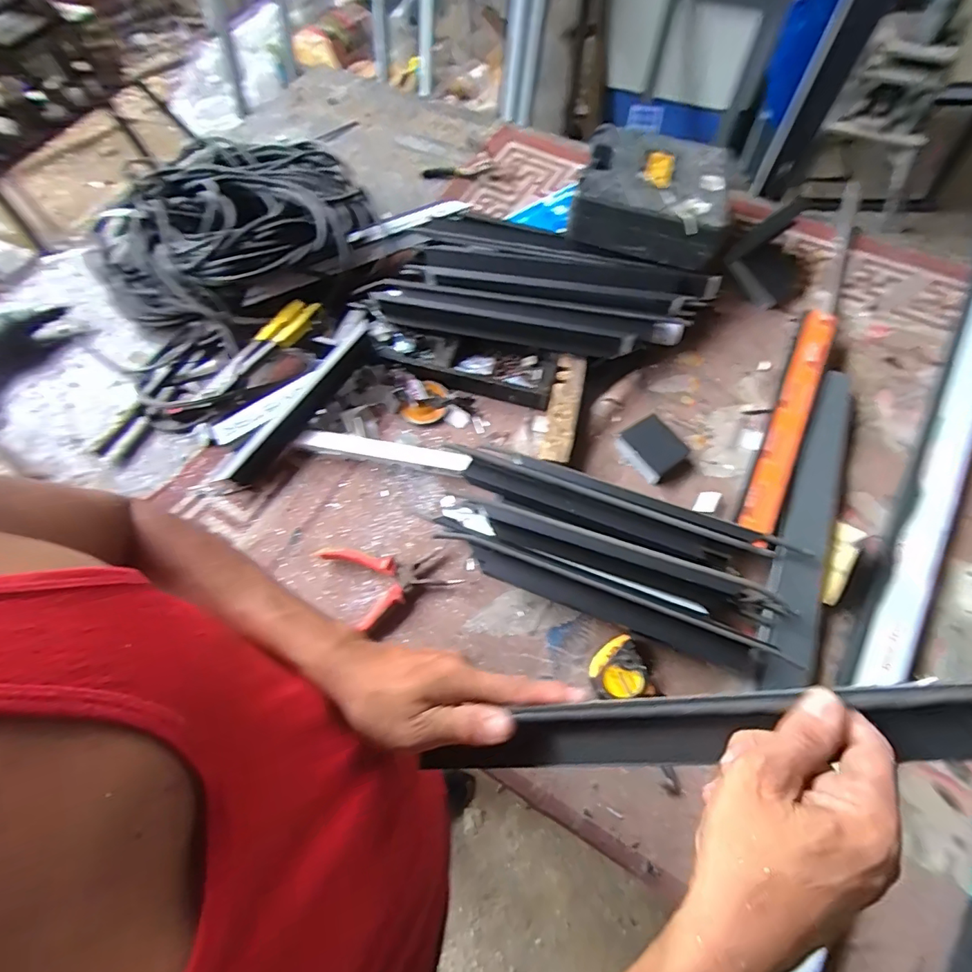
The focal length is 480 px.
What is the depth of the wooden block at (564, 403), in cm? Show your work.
Edge pixels: (574, 356), (552, 462)
Actual span ≈ 17.1 cm
Span in the image = √((574 − 552)² + (462 − 356)²) = 108 px
Distance from the camera = focal length × actual span / span in the image = 480 × 17.1 / 108 = 76.0 cm
